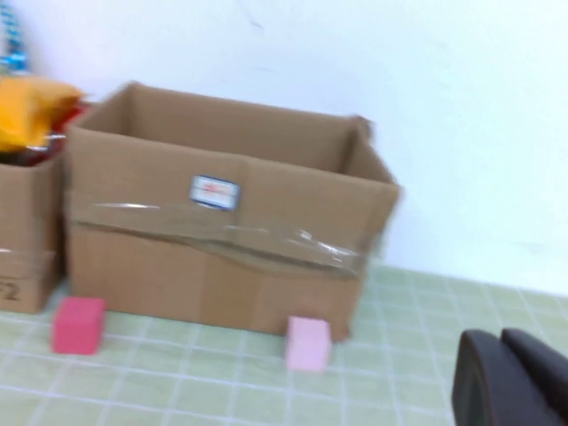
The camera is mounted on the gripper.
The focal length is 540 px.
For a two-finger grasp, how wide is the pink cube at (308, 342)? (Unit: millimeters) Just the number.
41
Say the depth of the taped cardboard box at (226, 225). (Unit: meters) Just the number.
0.483
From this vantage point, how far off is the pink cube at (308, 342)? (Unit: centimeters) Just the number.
50.6
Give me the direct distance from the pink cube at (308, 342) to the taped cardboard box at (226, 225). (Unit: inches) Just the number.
5.3
